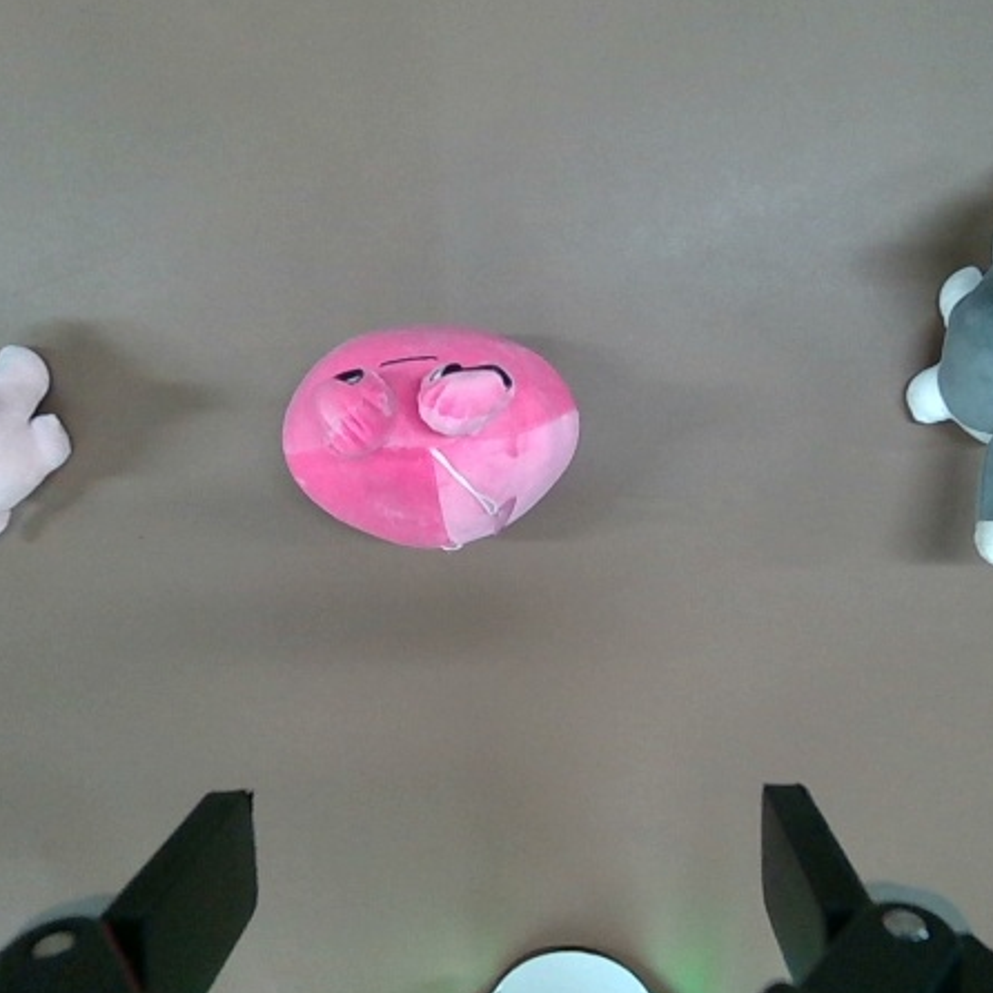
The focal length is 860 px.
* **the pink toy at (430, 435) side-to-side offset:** Left: 63 millimeters
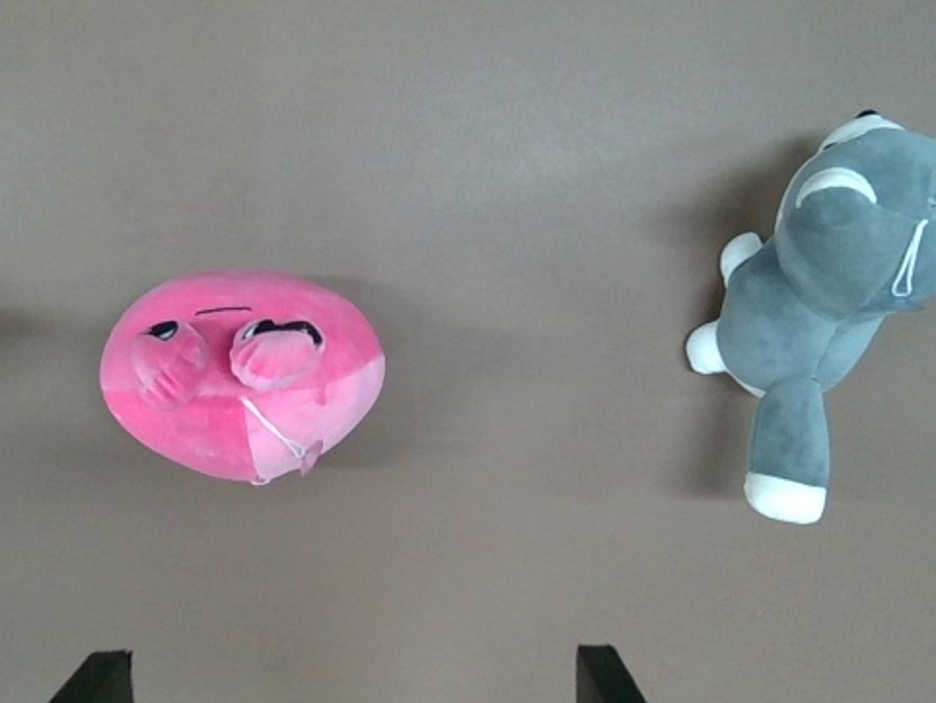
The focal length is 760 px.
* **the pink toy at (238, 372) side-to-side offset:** Left: 78 millimeters
